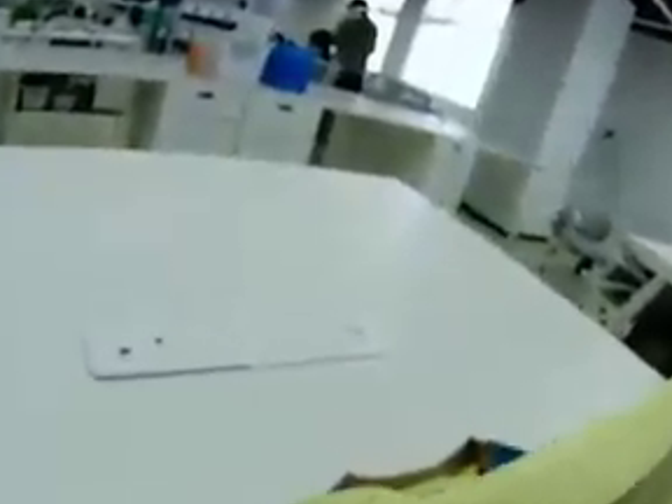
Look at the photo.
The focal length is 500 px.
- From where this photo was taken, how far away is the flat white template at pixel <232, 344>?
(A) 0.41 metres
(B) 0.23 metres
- (A) 0.41 metres
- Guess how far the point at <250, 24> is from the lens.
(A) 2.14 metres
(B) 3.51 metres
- (A) 2.14 metres
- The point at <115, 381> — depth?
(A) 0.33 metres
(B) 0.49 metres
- (A) 0.33 metres
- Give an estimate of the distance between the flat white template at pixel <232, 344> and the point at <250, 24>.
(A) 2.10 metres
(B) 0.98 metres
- (A) 2.10 metres
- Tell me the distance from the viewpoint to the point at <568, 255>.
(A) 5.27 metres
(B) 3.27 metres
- (B) 3.27 metres
